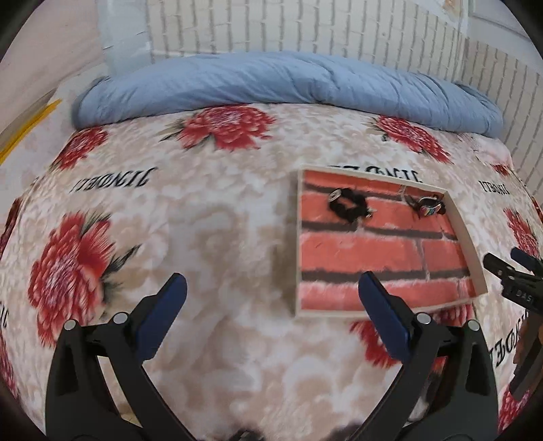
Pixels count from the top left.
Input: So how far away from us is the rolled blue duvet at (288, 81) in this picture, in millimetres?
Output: 543mm.
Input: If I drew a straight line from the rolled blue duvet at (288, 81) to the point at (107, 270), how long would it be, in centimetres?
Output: Looks like 65.1cm.
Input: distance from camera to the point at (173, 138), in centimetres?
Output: The camera is 46.3cm from the point at (173, 138).
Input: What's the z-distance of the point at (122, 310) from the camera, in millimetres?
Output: It's roughly 198mm from the lens.
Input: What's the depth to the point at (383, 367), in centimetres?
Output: The depth is 17.1cm.
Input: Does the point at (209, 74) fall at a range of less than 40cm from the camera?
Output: nope
